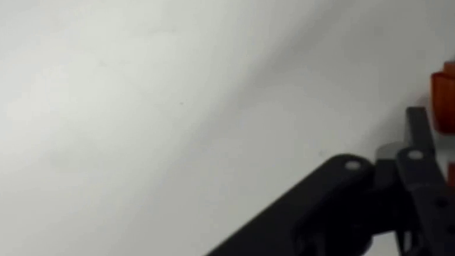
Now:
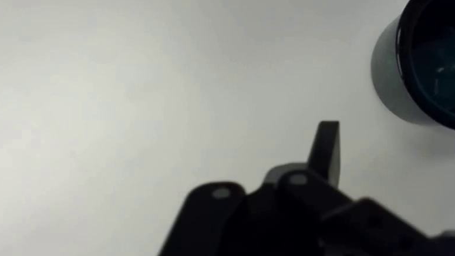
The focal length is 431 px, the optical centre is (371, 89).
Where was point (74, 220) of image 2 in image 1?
[94, 129]
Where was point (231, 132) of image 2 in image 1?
out of view
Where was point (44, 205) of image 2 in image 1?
[40, 113]
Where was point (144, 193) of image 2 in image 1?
[189, 71]
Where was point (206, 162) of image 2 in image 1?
[277, 4]
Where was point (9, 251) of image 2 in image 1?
[15, 187]
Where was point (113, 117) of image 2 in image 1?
out of view
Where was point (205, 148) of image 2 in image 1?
out of view
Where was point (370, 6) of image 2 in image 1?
out of view
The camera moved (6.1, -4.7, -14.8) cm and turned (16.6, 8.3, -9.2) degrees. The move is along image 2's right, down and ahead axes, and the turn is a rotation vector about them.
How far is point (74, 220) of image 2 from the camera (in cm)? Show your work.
Match in image 1: (94, 129)
Lens distortion: small
Without the rotation = (94, 129) rotated by (-16.6, -8.3, 9.2) degrees = (-40, 214)
Disparity in x = -40 - 74 = -114 px
Pixels from centre = -40 - 371 = -411 px
Depth = (focal length × move right - pixels from centre × move ahead) / disparity = (431 × 6.1 - (-411) × (-14.8)) / (-114) = (2629.1 - 6082.8) / (-114) = -3453.7 / (-114) = 30.3 cm
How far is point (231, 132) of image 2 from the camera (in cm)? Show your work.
Match in image 1: out of view, so can't triangulate
Estimated depth ≈ 33.0 cm
